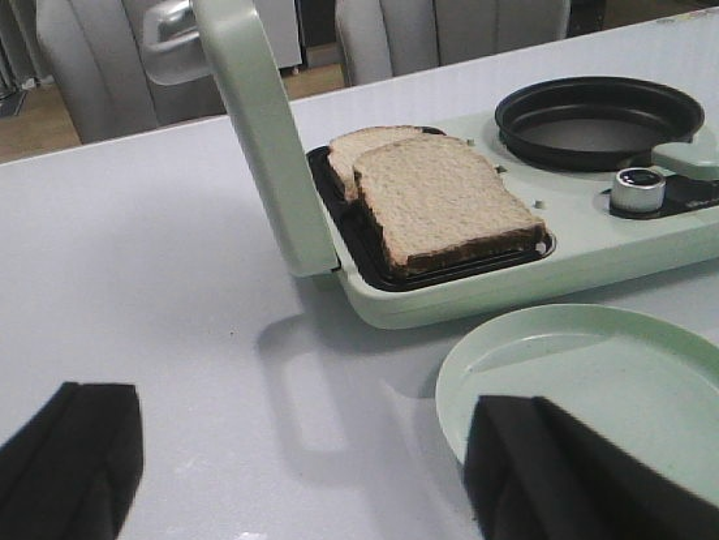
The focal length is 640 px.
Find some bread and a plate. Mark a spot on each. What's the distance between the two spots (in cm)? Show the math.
Bread: pixel (439, 205), depth ≈ 45.8 cm
Plate: pixel (633, 375), depth ≈ 40.8 cm
Gap across the image ≈ 15.9 cm
Depth gap = 45.8 − 40.8 = 5.0 cm
Straight-line distance = √(gap across the image² + depth gap²) = √(15.9² + 5.0²) = 16.7 cm
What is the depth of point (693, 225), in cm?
43.7
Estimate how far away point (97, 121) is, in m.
1.56
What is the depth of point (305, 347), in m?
0.48
